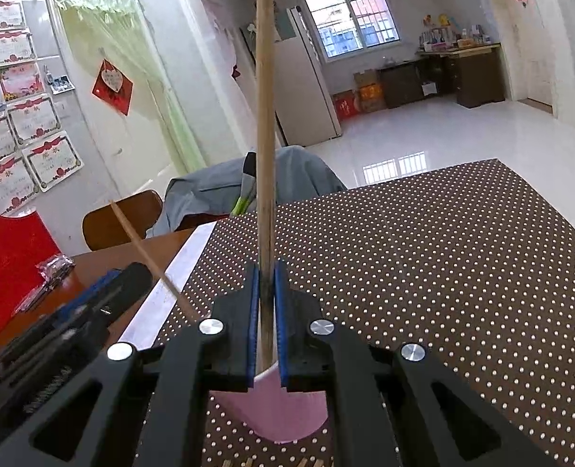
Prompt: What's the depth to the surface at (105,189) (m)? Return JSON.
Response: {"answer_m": 1.28}

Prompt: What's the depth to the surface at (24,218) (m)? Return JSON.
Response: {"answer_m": 0.65}

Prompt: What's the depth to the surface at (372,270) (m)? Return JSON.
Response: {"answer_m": 0.36}

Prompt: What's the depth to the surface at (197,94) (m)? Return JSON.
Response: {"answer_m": 2.02}

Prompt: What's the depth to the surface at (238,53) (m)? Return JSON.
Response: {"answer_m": 2.81}

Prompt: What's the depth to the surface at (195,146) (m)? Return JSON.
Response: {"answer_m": 2.18}

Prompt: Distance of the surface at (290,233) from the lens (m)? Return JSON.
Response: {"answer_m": 0.51}

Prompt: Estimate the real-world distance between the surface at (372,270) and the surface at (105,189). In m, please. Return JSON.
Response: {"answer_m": 1.39}

